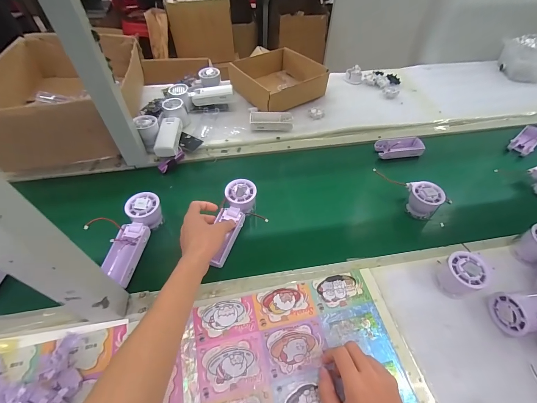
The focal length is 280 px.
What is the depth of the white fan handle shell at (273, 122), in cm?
69.5
